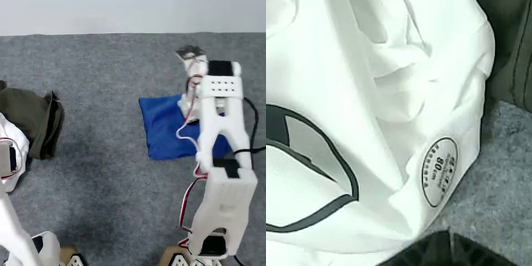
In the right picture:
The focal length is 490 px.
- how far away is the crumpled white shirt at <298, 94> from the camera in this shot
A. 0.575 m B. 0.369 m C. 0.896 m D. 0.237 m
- D
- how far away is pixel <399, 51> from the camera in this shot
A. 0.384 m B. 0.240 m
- B
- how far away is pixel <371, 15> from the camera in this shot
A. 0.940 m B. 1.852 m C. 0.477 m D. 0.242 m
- D
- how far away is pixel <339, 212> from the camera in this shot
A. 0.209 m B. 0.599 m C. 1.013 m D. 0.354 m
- A
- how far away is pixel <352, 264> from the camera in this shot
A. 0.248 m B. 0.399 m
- A
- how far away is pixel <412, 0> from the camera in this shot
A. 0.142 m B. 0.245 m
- B
